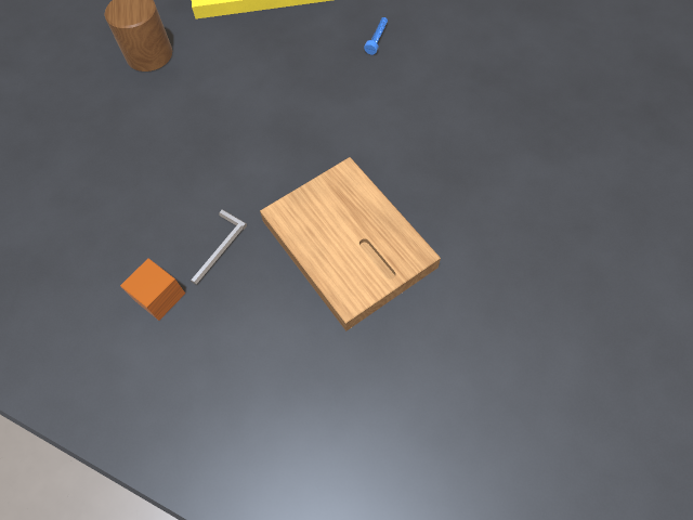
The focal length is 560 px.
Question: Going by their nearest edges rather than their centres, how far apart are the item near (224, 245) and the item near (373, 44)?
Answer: 16 cm.

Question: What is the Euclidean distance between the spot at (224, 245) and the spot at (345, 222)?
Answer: 7 cm.

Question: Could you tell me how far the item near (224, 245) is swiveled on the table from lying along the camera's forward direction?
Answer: 36°.

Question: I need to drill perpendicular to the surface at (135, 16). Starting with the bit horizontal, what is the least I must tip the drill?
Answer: 89°.

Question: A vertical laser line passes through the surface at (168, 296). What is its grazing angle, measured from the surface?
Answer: 0°.

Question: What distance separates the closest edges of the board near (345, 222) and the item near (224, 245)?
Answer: 1 cm.

